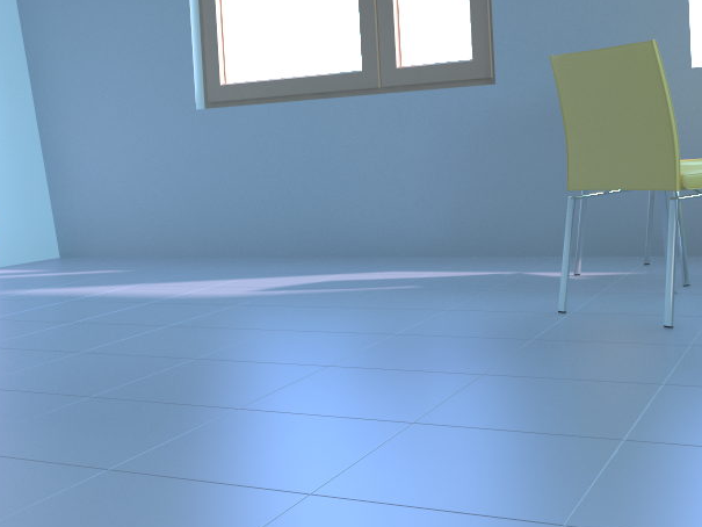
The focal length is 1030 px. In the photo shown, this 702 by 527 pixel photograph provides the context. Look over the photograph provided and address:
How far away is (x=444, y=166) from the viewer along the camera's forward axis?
14.4ft

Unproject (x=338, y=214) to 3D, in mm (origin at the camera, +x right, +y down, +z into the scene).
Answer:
(-58, -222, 4619)

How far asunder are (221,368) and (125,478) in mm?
779

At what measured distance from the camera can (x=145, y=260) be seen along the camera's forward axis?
493 cm

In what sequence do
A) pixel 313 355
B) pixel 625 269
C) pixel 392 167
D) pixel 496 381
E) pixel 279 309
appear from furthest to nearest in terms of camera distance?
pixel 392 167 > pixel 625 269 > pixel 279 309 > pixel 313 355 > pixel 496 381

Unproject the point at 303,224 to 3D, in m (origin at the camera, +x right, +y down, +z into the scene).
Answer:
(-0.22, -0.18, 4.70)

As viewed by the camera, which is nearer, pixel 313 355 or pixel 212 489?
pixel 212 489

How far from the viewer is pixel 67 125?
5.21m

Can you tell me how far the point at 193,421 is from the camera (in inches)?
73.8

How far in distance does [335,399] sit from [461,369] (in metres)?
0.34

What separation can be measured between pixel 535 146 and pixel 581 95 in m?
1.50

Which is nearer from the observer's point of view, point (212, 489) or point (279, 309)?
point (212, 489)

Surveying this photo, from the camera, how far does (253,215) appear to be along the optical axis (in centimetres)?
480

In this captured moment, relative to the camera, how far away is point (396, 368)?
7.39ft

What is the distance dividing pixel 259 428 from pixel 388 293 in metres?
1.64

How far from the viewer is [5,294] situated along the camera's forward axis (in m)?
3.89

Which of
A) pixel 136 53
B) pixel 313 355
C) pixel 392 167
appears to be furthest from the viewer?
pixel 136 53

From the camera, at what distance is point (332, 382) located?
2.14 m

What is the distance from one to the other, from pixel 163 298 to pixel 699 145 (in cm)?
208

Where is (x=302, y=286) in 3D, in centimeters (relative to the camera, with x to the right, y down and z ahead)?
(-18, 8, 370)

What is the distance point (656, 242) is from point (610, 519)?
289 centimetres

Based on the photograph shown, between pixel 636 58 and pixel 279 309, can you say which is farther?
pixel 279 309

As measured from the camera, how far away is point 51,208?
209 inches
